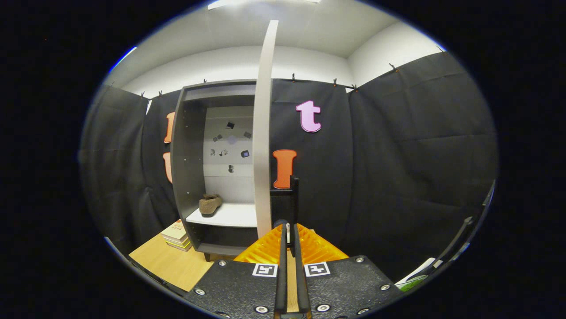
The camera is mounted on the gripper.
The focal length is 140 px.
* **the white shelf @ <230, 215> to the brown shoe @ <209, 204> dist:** 10.1 cm.
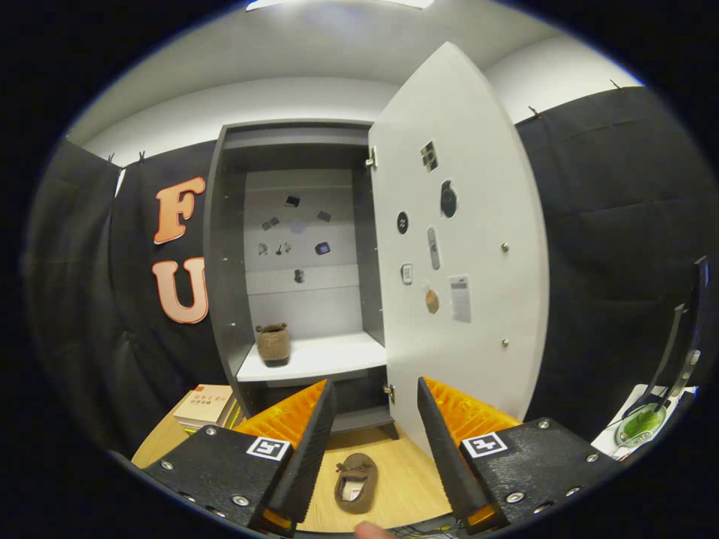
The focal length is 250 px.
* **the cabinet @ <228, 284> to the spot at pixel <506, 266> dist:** 51.1 cm.
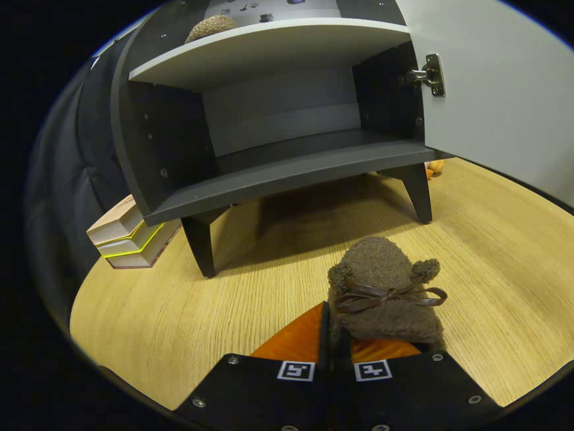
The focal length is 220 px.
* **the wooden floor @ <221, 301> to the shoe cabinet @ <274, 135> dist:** 33.6 cm.
